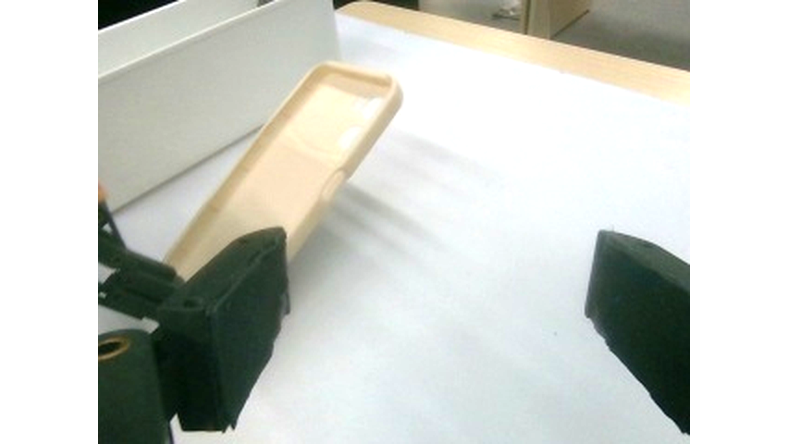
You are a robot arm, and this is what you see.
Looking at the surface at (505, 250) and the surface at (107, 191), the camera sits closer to the surface at (505, 250).
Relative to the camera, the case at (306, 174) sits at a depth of 9.4 in.
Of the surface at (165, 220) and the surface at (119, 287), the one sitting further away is the surface at (165, 220).
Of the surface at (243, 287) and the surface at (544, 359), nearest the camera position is the surface at (243, 287).
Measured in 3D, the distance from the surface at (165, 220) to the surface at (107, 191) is 1.9 in.
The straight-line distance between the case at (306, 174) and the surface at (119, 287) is 4.3 in.
